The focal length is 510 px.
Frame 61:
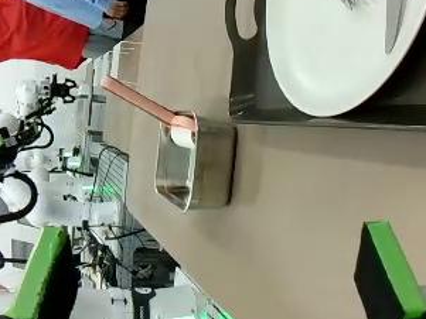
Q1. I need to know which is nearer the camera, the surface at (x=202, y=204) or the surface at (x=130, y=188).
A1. The surface at (x=202, y=204).

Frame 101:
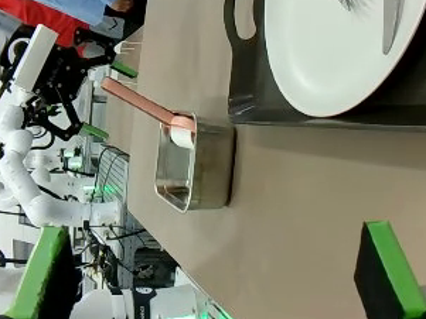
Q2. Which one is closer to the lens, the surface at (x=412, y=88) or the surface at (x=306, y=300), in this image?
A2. The surface at (x=412, y=88).

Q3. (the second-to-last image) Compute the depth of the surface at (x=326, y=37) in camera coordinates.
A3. 43.5cm.

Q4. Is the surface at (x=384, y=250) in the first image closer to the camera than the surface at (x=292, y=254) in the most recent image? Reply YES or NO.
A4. YES.

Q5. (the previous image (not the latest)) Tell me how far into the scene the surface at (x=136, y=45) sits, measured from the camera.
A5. 205.8cm.

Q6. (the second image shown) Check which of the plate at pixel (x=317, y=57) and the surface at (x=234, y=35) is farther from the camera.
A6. The surface at (x=234, y=35).

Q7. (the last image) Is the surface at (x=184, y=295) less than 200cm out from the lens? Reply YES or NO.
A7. YES.

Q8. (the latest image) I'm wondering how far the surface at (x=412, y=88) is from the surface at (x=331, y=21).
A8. 11.5cm.

